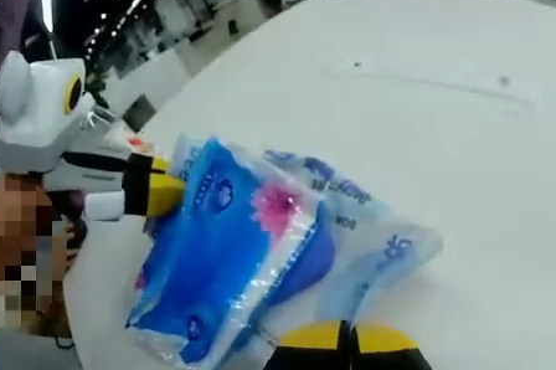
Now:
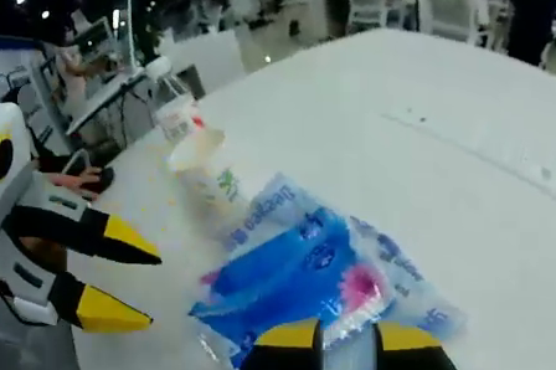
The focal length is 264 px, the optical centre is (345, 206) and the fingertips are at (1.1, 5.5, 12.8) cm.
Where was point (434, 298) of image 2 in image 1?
[392, 221]
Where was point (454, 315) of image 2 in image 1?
[423, 238]
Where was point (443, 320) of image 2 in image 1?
[409, 249]
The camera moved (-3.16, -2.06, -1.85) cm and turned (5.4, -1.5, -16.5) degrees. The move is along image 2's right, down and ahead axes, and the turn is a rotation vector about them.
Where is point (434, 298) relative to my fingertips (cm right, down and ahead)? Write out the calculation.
Same point in image 1: (392, 221)
Lens distortion: too large to triangulate
Depth by eye ≈ 19.0 cm
Right of the camera ≈ 7.1 cm
Down from the camera ≈ 7.2 cm
From the fingertips = (right, down, depth) − fingertips = (7.1, 7.2, 19.0) − (1.1, 5.5, 12.8) = (6.0, 1.7, 6.2) cm
Between the fingers? no
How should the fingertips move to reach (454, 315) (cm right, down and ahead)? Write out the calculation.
Same point in image 1: (423, 238)
Lens distortion: too large to triangulate
Depth by eye ≈ 17.3 cm
Right of the camera ≈ 8.2 cm
Down from the camera ≈ 8.2 cm
From the fingertips = (right, down, depth) − fingertips = (8.2, 8.2, 17.3) − (1.1, 5.5, 12.8) = (7.1, 2.7, 4.5) cm
Between the fingers? no
